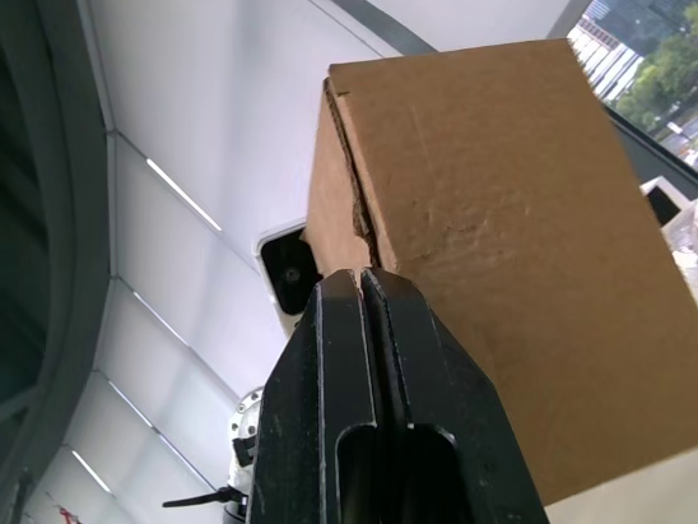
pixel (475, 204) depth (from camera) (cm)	11
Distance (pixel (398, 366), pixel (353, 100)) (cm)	7
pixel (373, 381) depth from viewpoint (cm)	7
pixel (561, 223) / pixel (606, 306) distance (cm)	2
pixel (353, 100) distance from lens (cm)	11
